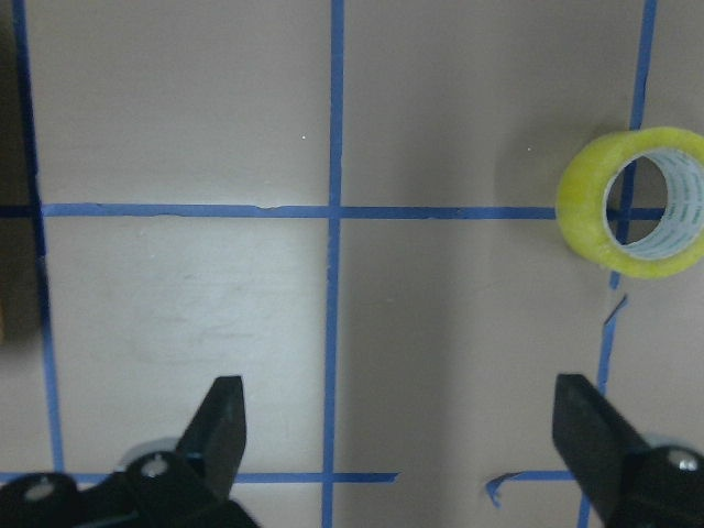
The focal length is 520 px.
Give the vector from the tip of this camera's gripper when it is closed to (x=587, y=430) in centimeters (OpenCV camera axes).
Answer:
(4.2, 0.1, -3.7)

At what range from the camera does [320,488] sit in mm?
460

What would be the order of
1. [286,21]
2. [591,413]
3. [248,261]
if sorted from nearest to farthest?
1. [591,413]
2. [286,21]
3. [248,261]

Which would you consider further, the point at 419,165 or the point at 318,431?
the point at 318,431

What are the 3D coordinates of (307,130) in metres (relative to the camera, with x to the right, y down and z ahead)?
(-0.041, -0.102, 0.399)

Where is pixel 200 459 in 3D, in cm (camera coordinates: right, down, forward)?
(-3.4, 4.2, 10.9)

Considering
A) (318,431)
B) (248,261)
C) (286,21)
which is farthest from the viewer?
(318,431)

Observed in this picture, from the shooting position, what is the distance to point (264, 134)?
0.399m

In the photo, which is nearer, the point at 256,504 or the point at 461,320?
the point at 461,320

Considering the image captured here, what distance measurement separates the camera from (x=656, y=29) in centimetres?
38.9

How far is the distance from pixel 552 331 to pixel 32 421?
452 millimetres

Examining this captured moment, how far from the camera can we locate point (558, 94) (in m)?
0.397

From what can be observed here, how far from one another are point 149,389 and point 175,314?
72 mm

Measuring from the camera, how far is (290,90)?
0.393 metres

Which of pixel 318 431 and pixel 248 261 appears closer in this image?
pixel 248 261

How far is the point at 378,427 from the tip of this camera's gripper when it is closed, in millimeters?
309

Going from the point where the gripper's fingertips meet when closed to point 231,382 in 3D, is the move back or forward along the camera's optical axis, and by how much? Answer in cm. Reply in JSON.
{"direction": "back", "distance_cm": 2.2}

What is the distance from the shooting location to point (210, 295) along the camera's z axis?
42.3cm

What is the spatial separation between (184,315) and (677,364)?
1.389 feet

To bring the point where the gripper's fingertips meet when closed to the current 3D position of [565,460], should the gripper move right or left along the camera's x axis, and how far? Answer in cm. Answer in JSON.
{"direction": "right", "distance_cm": 4.3}

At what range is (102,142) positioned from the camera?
1.303ft

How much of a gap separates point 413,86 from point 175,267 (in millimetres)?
237

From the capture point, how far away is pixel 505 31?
1.269 ft

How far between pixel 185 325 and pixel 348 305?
0.136 m

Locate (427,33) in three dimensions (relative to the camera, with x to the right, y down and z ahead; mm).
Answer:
(50, -172, 387)

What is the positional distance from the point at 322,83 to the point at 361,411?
273 mm

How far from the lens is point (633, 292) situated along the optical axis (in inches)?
17.01
